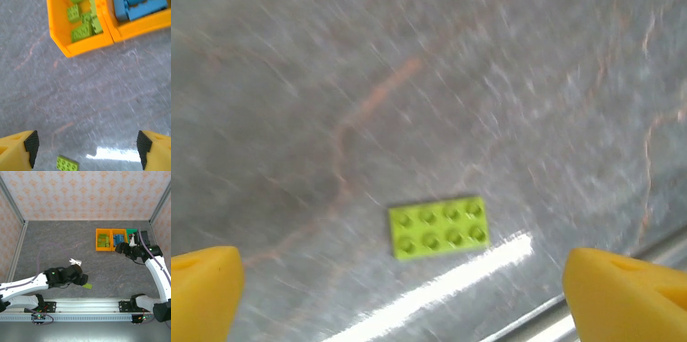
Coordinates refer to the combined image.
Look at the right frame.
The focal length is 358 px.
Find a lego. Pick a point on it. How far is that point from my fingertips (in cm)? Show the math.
Where the fingertips would meet: pixel (401, 264), depth ≈ 9.4 cm
Lego: pixel (440, 227), depth ≈ 22.9 cm
Ahead = object depth - fingertip depth = 22.9 - 9.4 = 13.5 cm
Right of the fingertips ≈ 2.6 cm
Down from the fingertips ≈ 2.6 cm
Total distance = √(ahead² + right² + down²) = √(13.5² + 2.6² + 2.6²) = 14.0 cm
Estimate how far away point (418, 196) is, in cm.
24.0
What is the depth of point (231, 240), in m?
0.213
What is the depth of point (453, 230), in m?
0.231
